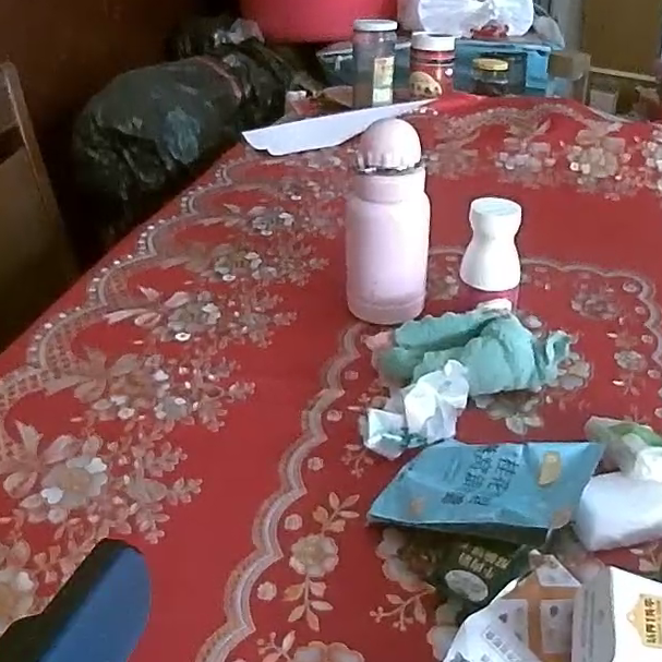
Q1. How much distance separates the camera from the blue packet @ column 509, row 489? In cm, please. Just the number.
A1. 36.8

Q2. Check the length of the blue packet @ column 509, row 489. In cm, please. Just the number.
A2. 11.4

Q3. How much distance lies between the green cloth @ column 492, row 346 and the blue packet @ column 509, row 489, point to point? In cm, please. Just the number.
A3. 13.3

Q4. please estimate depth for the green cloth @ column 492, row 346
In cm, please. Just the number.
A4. 47.2

